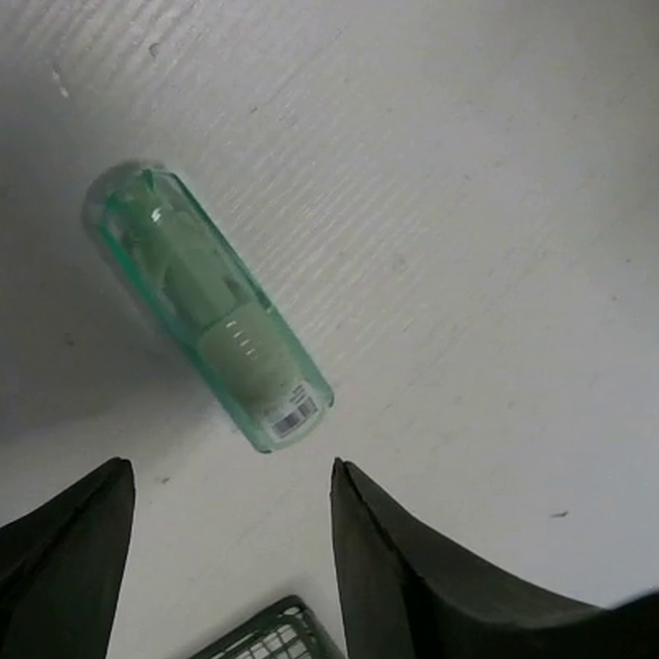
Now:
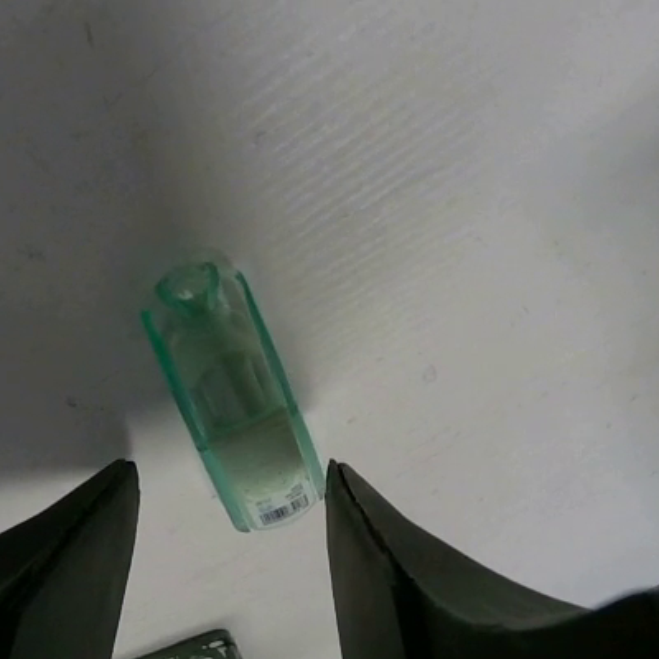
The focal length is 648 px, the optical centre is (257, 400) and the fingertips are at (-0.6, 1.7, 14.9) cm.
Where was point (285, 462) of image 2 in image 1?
[279, 363]
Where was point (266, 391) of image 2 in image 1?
[234, 289]
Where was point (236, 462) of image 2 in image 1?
[227, 362]
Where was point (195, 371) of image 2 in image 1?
[159, 272]
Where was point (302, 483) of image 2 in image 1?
[303, 385]
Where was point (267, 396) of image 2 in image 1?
[237, 294]
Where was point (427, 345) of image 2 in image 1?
[384, 231]
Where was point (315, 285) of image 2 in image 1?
[252, 185]
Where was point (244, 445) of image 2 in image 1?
[231, 347]
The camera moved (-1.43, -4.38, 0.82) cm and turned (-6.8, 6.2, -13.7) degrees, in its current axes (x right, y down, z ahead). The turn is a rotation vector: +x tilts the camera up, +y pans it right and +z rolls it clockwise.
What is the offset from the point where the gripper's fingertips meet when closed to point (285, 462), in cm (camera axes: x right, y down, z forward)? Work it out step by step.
In image 1: (279, 363)
Lens distortion: small
With the camera's turn undone = (279, 363) rotated by (6.8, -6.2, 13.7) degrees = (227, 283)
Disparity in y = 283 − 462 = -179 px
Pixels from centre = 283 − 400 = -117 px
Depth = (focal length × move down − pixels from centre × move ahead) ÷ disparity = (648 × (-4.38) − (-117) × 0.82) ÷ (-179) = (-2838.24 − (-95.94)) ÷ (-179) = -2742.3 ÷ (-179) = 15.3 cm
Right of the camera = (x − centre x) × depth ÷ focal length = (285 − 257) × 15.3 ÷ 648 = 0.7 cm
Down from the camera = (y − centre y) × depth ÷ focal length = (462 − 400) × 15.3 ÷ 648 = 1.5 cm
Offset = (right, down, depth) − fingertips = (0.7, 1.5, 15.3) − (-0.6, 1.7, 14.9) = (1.3, -0.2, 0.4) cm
Between the fingers? yes
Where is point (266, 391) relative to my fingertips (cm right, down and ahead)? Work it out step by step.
In image 1: (234, 289)
Lens distortion: small
With the camera's turn undone = (234, 289) rotated by (6.8, -6.2, 13.7) degrees = (200, 196)
Disparity in y = 196 − 391 = -195 px
Pixels from centre = 196 − 400 = -204 px
Depth = (focal length × move down − pixels from centre × move ahead) ÷ disparity = (648 × (-4.38) − (-204) × 0.82) ÷ (-195) = (-2838.24 − (-167.28)) ÷ (-195) = -2670.96 ÷ (-195) = 13.7 cm
Right of the camera = (x − centre x) × depth ÷ focal length = (266 − 257) × 13.7 ÷ 648 = 0.2 cm
Down from the camera = (y − centre y) × depth ÷ focal length = (391 − 400) × 13.7 ÷ 648 = -0.2 cm
Offset = (right, down, depth) − fingertips = (0.2, -0.2, 13.7) − (-0.6, 1.7, 14.9) = (0.8, -1.9, -1.2) cm
Between the fingers? no
